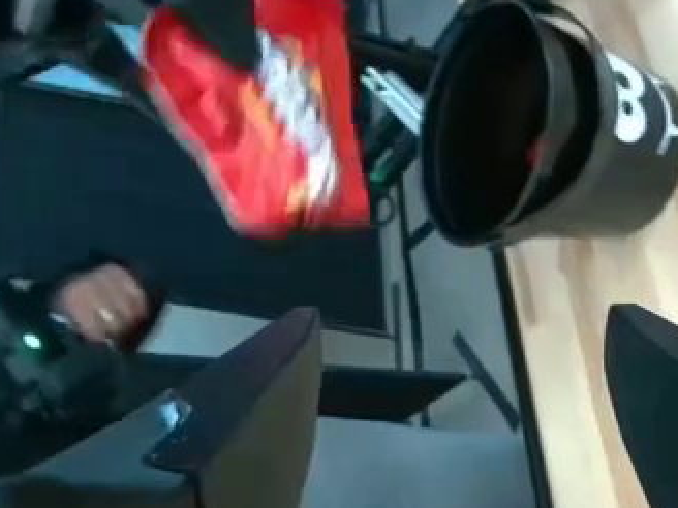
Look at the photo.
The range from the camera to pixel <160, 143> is 2.51 m.
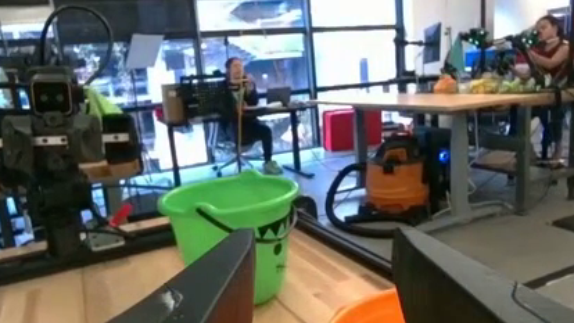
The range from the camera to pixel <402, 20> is 5.08 m.
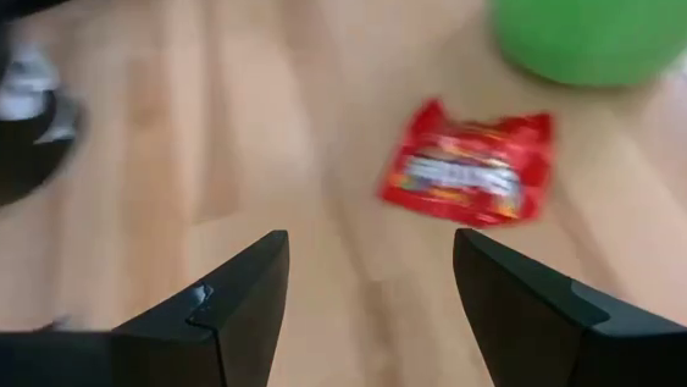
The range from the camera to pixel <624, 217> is 0.20 m.
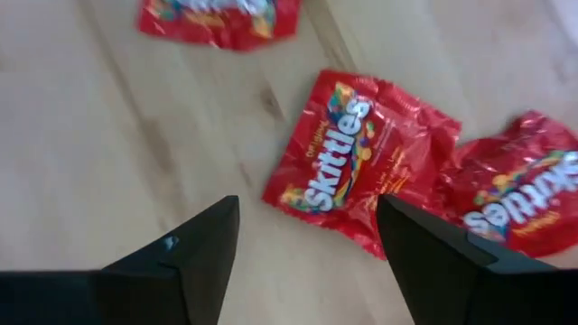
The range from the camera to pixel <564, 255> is 0.15 m.
